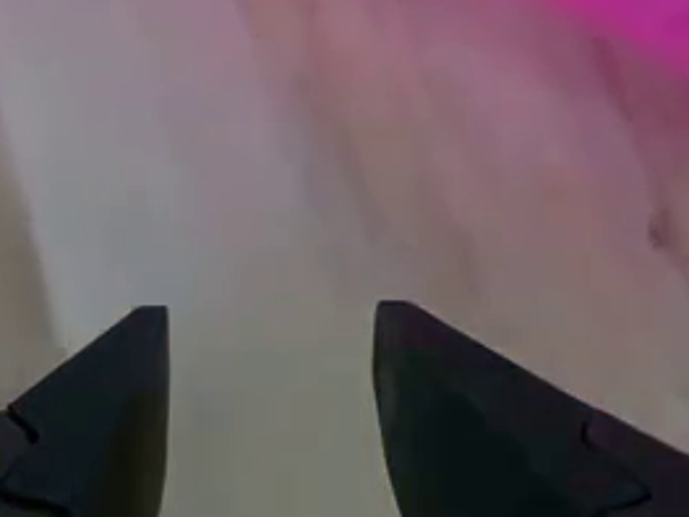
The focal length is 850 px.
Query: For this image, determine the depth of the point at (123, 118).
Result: approximately 0.135 m
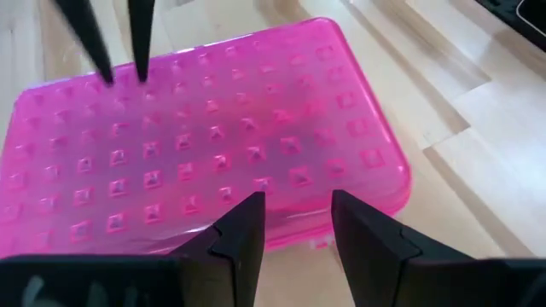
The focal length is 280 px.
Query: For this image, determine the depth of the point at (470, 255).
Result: approximately 0.163 m
